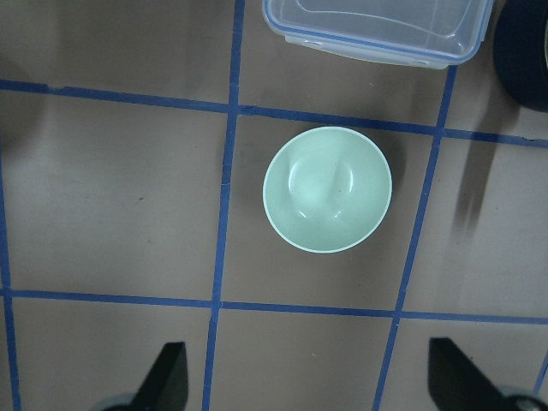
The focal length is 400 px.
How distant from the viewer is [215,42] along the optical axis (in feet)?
1.348

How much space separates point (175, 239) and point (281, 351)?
0.206 meters

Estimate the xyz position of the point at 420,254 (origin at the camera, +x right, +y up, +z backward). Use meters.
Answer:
(0.183, -0.062, -0.502)

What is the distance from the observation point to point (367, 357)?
1.773ft

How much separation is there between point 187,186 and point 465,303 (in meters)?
0.392

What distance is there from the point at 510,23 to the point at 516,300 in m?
0.350

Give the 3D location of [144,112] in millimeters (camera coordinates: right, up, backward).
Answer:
(-140, 99, -424)

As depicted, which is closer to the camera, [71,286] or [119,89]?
[119,89]

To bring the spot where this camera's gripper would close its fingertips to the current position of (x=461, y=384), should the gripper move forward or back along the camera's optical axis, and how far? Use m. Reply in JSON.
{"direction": "back", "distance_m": 0.042}

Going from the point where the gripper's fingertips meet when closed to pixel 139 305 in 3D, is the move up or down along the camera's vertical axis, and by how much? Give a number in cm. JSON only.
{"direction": "down", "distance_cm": 6.5}

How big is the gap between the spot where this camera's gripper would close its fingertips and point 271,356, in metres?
0.394

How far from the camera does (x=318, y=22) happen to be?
346 mm

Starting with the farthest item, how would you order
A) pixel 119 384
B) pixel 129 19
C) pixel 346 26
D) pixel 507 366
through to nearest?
pixel 507 366 > pixel 119 384 > pixel 129 19 > pixel 346 26

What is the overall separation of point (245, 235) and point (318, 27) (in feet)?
0.790

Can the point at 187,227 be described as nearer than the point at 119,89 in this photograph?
No

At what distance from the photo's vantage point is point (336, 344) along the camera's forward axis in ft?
1.739

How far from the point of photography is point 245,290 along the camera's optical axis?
1.627ft

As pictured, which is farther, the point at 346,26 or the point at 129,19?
the point at 129,19

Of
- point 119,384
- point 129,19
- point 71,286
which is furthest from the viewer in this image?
point 119,384

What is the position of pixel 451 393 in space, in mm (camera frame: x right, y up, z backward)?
(56, -60, -126)

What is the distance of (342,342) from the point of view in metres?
0.530

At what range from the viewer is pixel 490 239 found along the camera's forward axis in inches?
19.87

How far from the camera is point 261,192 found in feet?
1.516

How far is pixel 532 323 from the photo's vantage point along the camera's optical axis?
0.548m

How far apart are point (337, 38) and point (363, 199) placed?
0.575ft

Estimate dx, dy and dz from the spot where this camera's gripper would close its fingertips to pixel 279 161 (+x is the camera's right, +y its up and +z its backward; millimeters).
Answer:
(-8, 104, -256)

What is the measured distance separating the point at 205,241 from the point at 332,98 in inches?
8.69
